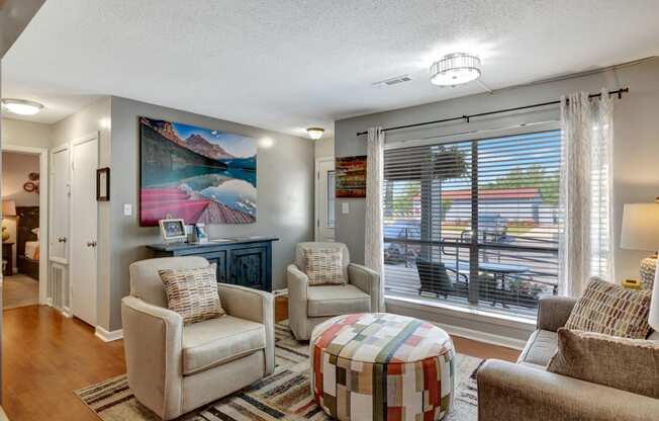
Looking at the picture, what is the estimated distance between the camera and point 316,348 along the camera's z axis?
2.18m

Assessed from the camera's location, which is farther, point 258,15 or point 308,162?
point 308,162

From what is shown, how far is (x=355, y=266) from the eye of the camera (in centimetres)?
380

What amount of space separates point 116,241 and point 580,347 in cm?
375

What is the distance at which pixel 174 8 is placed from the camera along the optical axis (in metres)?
2.02

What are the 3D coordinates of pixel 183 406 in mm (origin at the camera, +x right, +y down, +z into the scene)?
(-839, 1124, 2076)

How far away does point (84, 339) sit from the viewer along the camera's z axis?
11.4 feet

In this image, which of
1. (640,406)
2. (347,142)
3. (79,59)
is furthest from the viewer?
(347,142)

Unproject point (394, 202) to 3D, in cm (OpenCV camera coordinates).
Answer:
(75, -9, 415)

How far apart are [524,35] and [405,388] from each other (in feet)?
7.42

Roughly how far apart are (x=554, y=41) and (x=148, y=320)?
3130 mm

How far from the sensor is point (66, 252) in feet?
14.1

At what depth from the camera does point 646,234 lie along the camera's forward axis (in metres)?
2.27

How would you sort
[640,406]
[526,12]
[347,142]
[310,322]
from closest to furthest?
[640,406] < [526,12] < [310,322] < [347,142]

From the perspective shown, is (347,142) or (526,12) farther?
(347,142)

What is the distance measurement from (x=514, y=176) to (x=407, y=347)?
6.87 feet

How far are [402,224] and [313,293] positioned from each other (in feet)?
4.46

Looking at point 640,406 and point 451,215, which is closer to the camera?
point 640,406

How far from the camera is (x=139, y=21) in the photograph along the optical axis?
2.15m

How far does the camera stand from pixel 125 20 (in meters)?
2.13

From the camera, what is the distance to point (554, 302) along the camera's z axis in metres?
2.44

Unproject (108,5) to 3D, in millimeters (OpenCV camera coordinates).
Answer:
(-1214, -1125, 1985)

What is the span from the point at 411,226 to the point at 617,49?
2.26m
